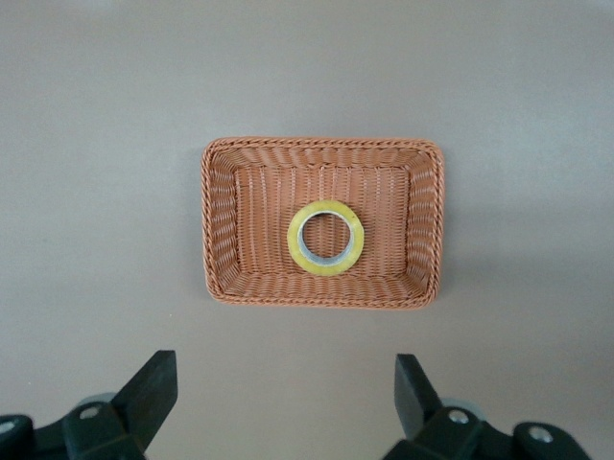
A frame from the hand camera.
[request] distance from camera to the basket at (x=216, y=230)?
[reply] About 22.1 inches from the camera.
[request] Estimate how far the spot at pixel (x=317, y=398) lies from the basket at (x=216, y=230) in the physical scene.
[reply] It's about 13.2 inches.
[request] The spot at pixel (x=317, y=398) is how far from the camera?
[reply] About 25.1 inches.
